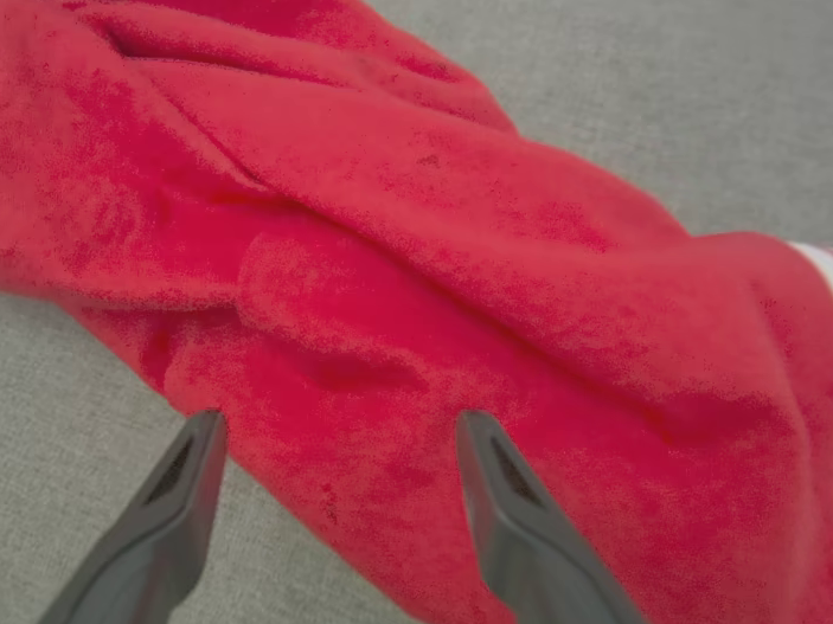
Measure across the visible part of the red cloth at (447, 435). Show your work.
Real span: about 11.0 cm
Opposite edges: (376, 586), (579, 159)
Span in pixels = sqrt((579 - 376)^2 + (586 - 159)^2) = 473 px
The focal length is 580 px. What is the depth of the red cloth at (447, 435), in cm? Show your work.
Distance from the camera = focal length * real span / span in pixels = 580 * 11.0 / 473 = 13.5 cm
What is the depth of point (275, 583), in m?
0.152
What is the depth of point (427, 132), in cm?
13.6
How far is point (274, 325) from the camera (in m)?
0.136
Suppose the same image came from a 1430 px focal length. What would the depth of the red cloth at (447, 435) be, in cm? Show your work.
Distance from the camera = focal length * real span / span in pixels = 1430 * 11.0 / 473 = 33.3 cm
